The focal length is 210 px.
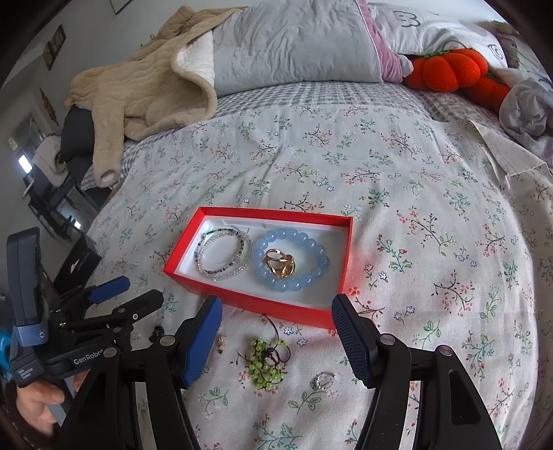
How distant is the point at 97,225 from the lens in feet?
1.426

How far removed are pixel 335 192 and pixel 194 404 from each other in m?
0.306

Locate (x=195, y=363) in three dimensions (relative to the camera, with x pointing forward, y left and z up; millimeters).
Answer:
(69, 32, -46)

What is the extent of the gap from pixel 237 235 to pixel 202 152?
34.9cm

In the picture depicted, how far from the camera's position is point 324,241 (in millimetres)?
195

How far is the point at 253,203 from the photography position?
302mm

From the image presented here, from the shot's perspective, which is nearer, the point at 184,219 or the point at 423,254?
the point at 423,254

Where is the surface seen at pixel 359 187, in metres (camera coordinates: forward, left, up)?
(0.270, -0.113, 0.077)

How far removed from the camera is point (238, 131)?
1.409ft

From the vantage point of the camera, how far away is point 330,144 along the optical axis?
1.188ft

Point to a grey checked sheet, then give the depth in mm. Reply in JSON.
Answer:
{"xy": [311, 93], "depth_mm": 466}

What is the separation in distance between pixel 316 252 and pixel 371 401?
14.9 cm

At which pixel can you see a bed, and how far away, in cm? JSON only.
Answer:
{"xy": [397, 166], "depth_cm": 29.3}

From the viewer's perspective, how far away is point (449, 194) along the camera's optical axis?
224 mm

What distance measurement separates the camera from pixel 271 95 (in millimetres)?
505

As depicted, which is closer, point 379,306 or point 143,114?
point 379,306

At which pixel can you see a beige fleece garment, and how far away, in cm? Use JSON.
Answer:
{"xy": [138, 93], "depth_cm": 63.5}

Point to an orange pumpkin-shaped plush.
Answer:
[449,69]

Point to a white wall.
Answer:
(86, 38)

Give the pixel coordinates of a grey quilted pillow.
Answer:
[294, 45]

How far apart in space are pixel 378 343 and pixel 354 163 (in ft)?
1.018

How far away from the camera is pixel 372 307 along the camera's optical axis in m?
0.187

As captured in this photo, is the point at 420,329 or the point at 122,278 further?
the point at 122,278
